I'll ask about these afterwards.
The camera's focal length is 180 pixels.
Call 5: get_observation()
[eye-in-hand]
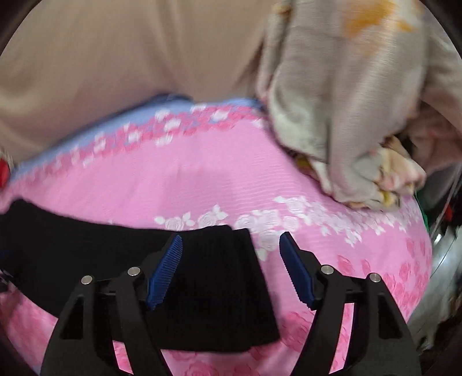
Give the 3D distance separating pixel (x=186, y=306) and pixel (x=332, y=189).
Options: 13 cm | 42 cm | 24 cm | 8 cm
24 cm
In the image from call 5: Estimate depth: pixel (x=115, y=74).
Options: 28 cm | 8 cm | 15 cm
28 cm
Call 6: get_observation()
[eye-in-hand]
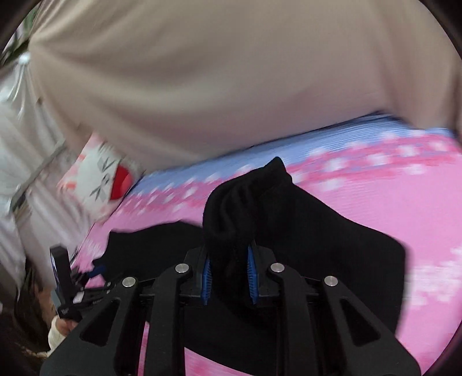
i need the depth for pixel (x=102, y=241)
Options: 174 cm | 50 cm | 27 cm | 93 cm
50 cm
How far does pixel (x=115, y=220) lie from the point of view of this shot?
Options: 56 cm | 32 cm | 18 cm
56 cm
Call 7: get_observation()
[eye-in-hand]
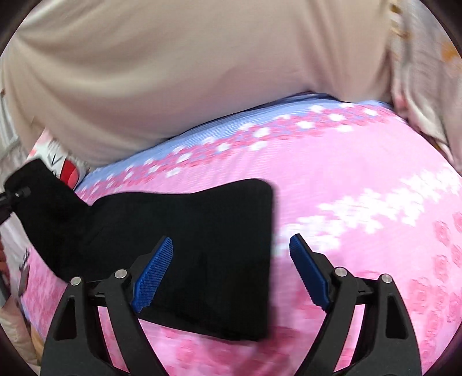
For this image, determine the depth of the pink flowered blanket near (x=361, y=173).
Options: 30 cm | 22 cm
22 cm
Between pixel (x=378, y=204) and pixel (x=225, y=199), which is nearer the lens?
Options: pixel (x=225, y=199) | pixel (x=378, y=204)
pixel (x=378, y=204)
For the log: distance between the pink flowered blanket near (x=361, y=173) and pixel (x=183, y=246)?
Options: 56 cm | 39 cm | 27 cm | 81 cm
27 cm
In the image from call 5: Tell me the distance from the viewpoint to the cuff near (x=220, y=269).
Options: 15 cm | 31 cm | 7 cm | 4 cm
15 cm
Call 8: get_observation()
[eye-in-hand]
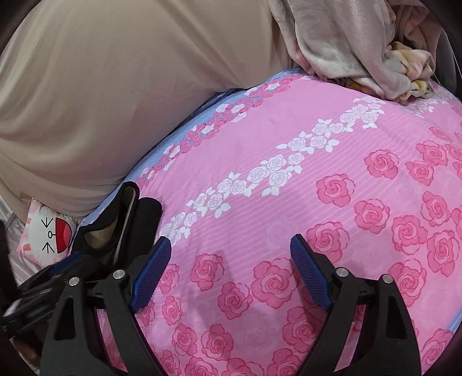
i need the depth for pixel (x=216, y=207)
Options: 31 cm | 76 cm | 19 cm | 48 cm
19 cm
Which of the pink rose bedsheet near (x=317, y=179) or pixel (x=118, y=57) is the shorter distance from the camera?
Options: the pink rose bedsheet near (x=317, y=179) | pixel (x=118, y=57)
the pink rose bedsheet near (x=317, y=179)
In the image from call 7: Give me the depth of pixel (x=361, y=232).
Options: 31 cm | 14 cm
14 cm
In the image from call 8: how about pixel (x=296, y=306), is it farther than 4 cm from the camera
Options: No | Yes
Yes
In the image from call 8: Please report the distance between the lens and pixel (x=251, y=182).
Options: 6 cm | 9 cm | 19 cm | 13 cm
19 cm
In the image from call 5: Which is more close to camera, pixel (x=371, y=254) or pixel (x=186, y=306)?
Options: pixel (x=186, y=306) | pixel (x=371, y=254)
pixel (x=186, y=306)
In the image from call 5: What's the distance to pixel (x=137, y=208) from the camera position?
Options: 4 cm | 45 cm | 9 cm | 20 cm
20 cm
